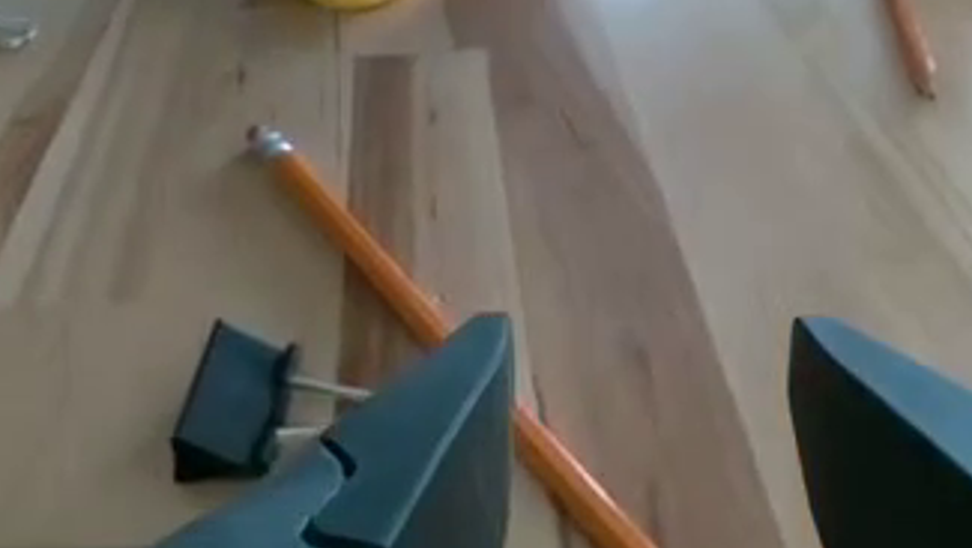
Sweeping a ruler's edge bottom-to-top across the picture, which object does it meet first, the orange pencil at (384, 274) or the black clip at (234, 405)?
the black clip
After rotating the image 360 degrees, is the black clip at (234, 405) on the right or left of the orange pencil at (384, 274)?
left
If the gripper slid straight sideways into the black clip at (234, 405), which side of the black clip at (234, 405), as the camera sees it, would not take the hit, right or left?
left
A horizontal line sweeps up the photo from the bottom edge. Which of the orange pencil at (384, 274) or the black clip at (234, 405) does it touch first?
the black clip
